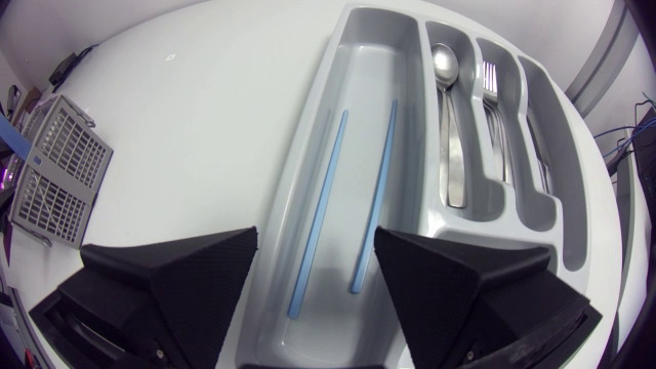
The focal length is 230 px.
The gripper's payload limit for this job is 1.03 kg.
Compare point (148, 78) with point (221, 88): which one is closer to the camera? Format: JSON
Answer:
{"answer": "point (221, 88)"}
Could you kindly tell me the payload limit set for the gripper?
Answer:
The gripper's payload limit is 1.03 kg.
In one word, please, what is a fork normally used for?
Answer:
Eating
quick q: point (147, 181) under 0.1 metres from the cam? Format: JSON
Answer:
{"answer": false}
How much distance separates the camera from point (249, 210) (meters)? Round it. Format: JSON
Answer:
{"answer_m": 0.18}
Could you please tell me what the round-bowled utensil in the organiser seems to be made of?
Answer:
It seems to be made of shiny metal, probably stainless steel.
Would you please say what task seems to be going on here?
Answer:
The gripper seems to be sorting utensils into a divided tray.
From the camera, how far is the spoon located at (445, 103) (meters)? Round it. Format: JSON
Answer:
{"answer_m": 0.20}
